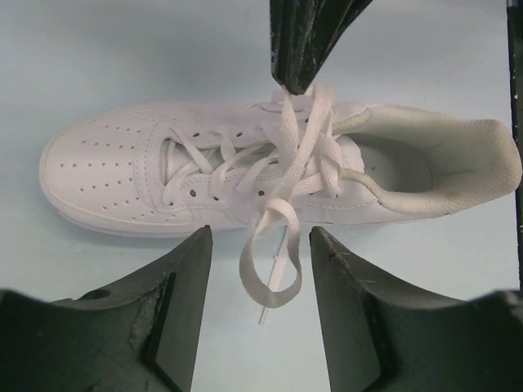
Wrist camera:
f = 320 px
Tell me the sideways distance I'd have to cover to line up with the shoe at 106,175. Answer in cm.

My estimate is 8.8 cm to the left.

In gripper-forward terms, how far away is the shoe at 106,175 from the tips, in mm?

Close to 45 mm.

